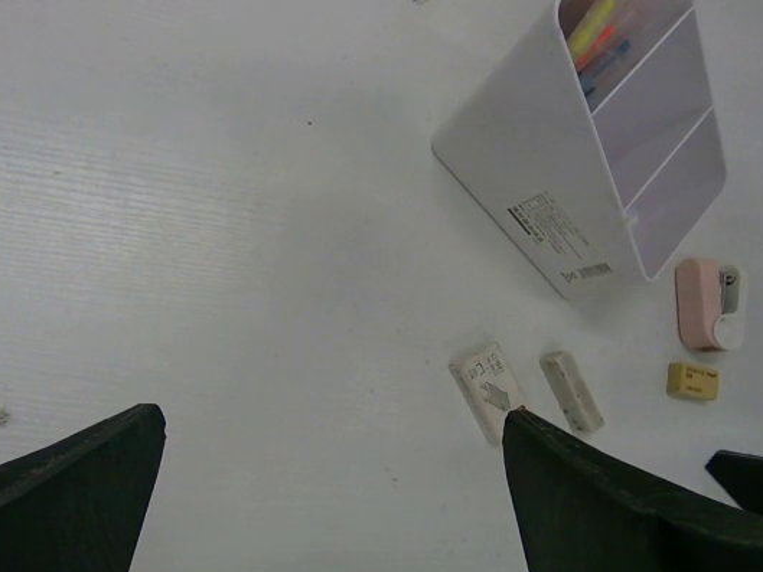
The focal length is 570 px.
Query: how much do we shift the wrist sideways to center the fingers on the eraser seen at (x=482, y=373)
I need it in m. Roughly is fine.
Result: 0.08 m to the right
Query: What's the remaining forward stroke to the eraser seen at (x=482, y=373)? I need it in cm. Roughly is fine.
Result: about 12 cm
